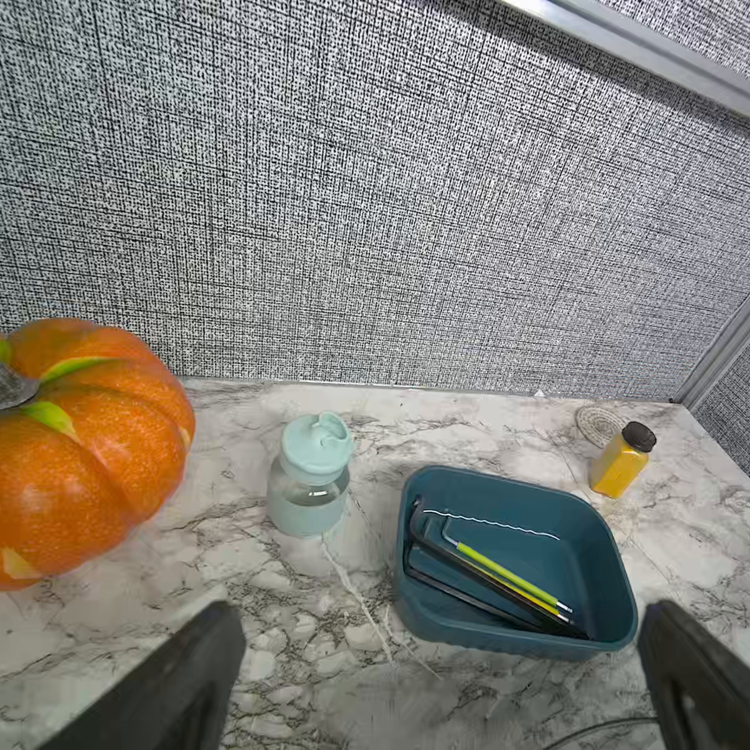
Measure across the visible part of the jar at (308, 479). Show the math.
Actual size ≈ 11.8 cm
Opposite edges: (301, 537), (316, 415)
Size in the image = √((316 − 301)² + (537 − 415)²) = 123 px
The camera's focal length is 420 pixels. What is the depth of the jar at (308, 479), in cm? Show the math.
Distance = focal length × actual size ÷ size in the image = 420 × 11.8 ÷ 123 = 40.3 cm
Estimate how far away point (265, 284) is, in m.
0.535
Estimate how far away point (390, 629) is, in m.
0.387
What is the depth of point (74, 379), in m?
0.328
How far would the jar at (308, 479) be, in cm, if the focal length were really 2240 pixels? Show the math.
Distance = focal length × actual size ÷ size in the image = 2240 × 11.8 ÷ 123 = 214.9 cm
